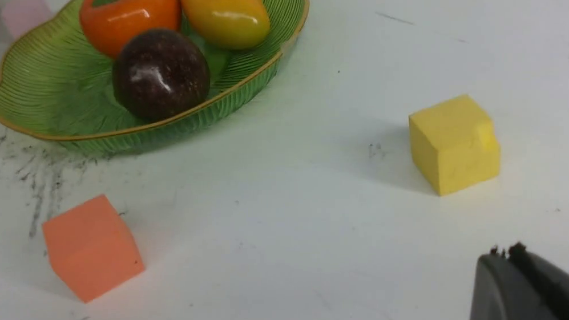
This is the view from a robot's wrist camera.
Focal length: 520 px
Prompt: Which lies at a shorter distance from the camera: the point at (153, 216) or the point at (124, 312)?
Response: point at (124, 312)

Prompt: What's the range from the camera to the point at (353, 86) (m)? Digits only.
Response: 0.364

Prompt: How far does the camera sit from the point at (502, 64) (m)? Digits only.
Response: 0.342

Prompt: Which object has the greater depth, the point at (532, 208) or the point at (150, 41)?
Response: point at (150, 41)

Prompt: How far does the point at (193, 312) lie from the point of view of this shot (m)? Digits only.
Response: 0.262

